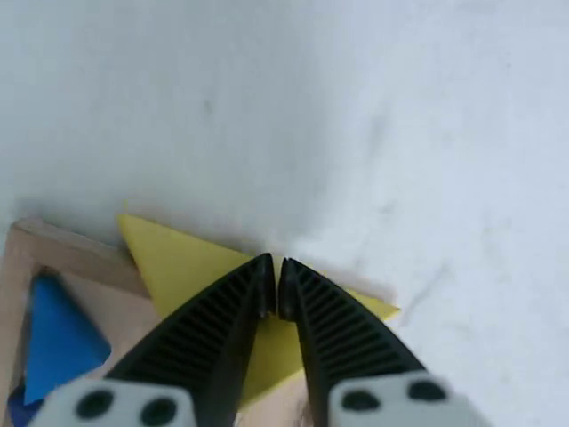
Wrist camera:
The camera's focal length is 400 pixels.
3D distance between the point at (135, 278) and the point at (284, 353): 5.5 cm.
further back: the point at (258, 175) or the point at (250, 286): The point at (258, 175).
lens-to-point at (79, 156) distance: 13.5 cm.
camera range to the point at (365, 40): 12.8 cm.
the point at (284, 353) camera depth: 12.5 cm.
